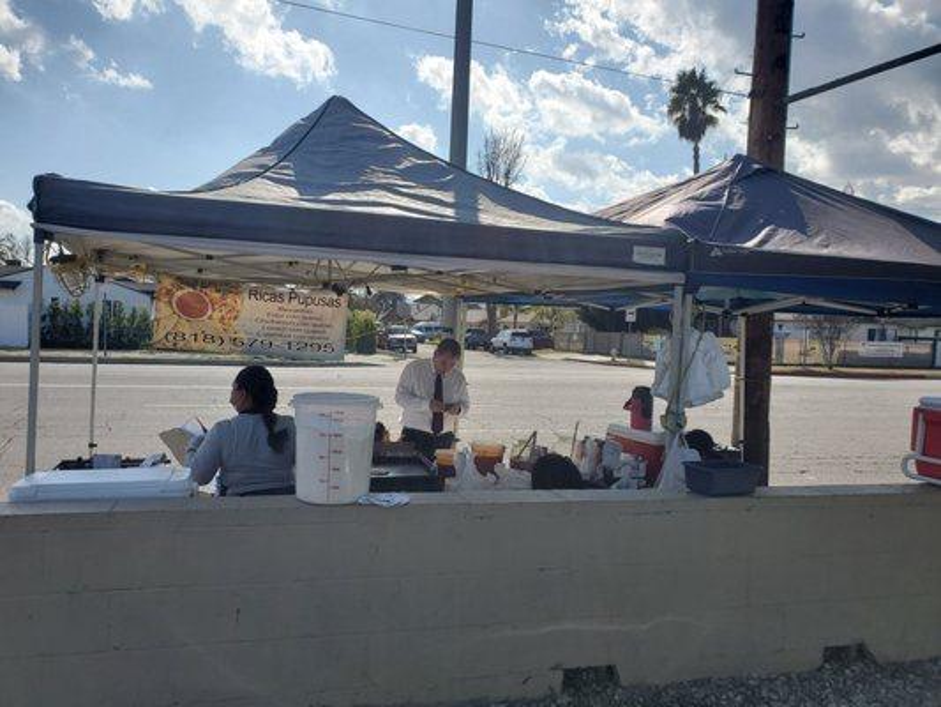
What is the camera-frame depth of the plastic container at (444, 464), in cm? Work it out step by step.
Opposite edges: (445, 448), (445, 477)
Actual size across the view ~ 19.0 cm
Apparent size = 477 - 448 = 29 px
Focal length ~ 740 px
Distance = focal length * actual size / apparent size = 740 * 19.0 / 29 = 484.8 cm
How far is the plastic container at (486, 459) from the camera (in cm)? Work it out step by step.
Opposite edges: (471, 450), (505, 450)
Actual size across the view ~ 23.4 cm
Apparent size = 505 - 471 = 34 px
Distance = focal length * actual size / apparent size = 740 * 23.4 / 34 = 509.3 cm
